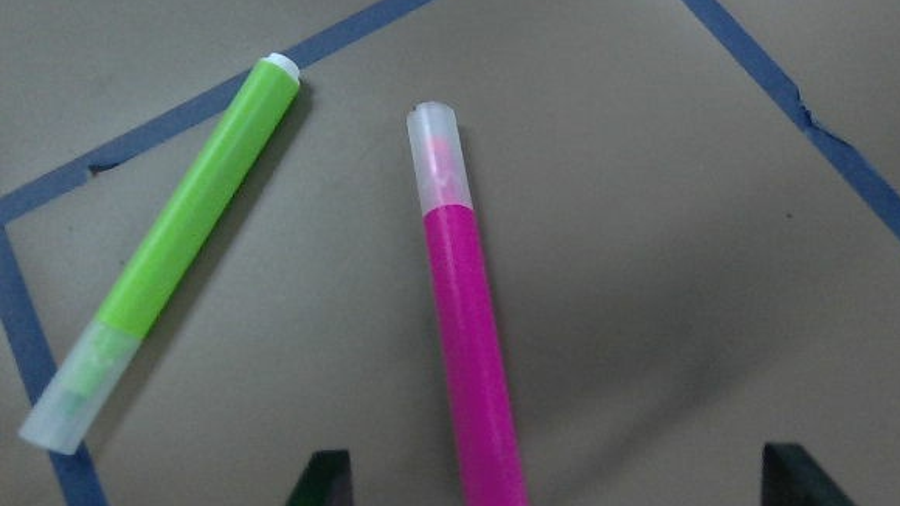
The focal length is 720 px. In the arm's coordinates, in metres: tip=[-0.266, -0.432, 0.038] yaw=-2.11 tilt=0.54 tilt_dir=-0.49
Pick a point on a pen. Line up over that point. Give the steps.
Pen: at (474, 412)
Going straight down, the gripper lands at: (549, 481)
Gap right in the picture ≈ -0.020 m
Gap up in the picture ≈ 0.017 m
Picture right, in the arm's axes = (cos(yaw), sin(yaw)) = (cos(-2.11), sin(-2.11)) = (-0.513, -0.858)
Picture up, in the arm's axes = (-sin(yaw), cos(yaw)) = (0.858, -0.513)
Move = gap right · picture right + gap up · picture up = -0.020 · (-0.513, -0.858) + 0.017 · (0.858, -0.513) = (0.025, 0.008) m
Goal = tip + move = (-0.266, -0.432) + (0.025, 0.008) = (-0.241, -0.424) m
Length of the move = √(0.025² + 0.008²) = 0.026 m
Lined up before moving (within 0.02 m)? 0.026 ≥ 0.02, so no
